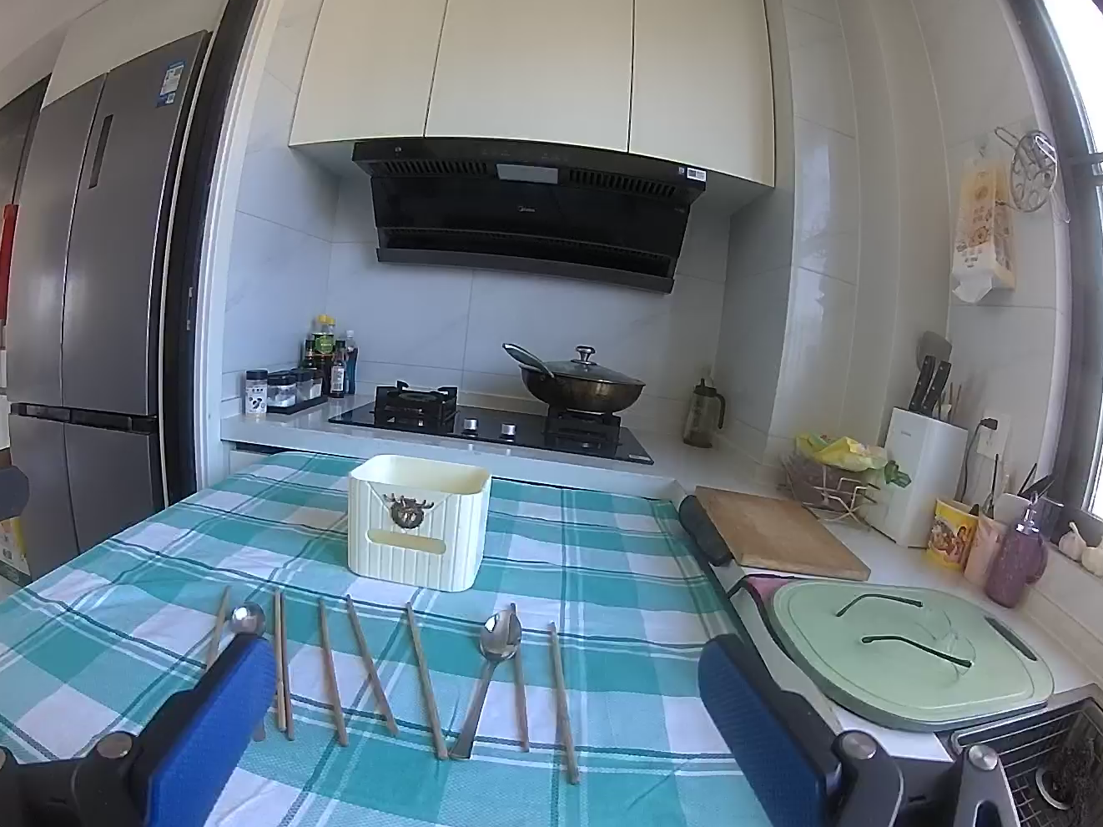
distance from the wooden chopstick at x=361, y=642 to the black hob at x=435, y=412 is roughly eight hundred fifty-eight millimetres
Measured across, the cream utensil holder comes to one hundred sixty-two millimetres.
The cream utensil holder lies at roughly five hundred seventy-six millimetres from the camera.
